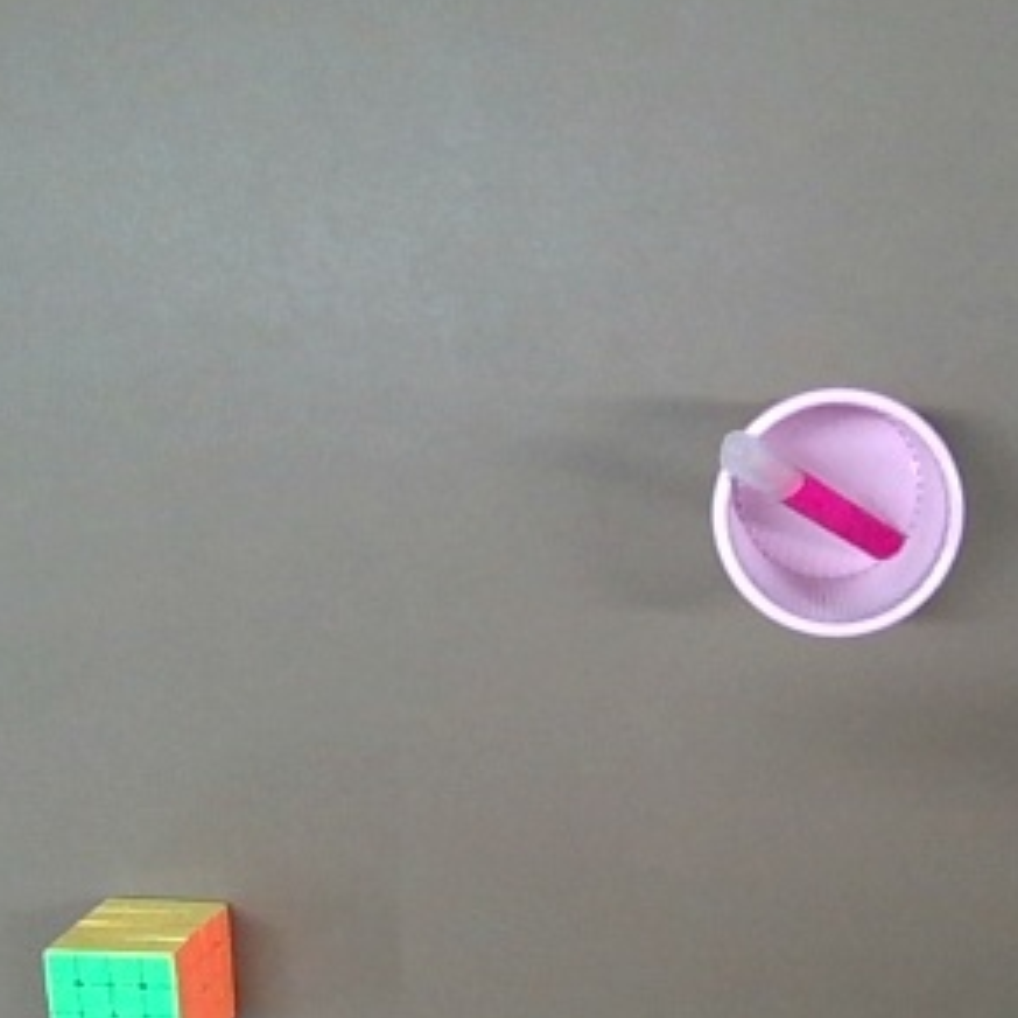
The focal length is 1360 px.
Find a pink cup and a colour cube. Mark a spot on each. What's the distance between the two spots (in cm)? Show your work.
Pink cup: pixel (855, 439), depth ≈ 57.1 cm
Colour cube: pixel (141, 988), depth ≈ 58.2 cm
Difference in the image plane ≈ 38.6 cm
Depth difference = 58.2 − 57.1 = 1.1 cm
Straight-line distance = √(difference in the image plane² + depth difference²) = √(38.6² + 1.1²) = 38.6 cm
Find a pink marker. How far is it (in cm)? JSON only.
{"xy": [746, 456], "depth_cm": 47.3}
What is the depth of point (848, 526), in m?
0.535
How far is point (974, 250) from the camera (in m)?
0.559
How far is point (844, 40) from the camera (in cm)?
54.5
